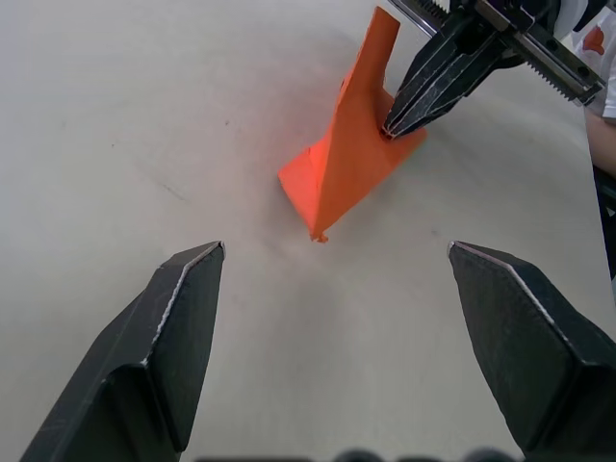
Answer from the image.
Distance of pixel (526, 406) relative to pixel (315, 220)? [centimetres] 9.2 centimetres
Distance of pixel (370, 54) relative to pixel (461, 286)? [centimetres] 11.0 centimetres
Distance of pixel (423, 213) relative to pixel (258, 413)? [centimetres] 13.0 centimetres
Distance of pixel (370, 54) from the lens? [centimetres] 15.9 centimetres
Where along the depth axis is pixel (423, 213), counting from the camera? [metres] 0.199 metres
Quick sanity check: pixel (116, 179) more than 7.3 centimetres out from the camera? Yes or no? yes
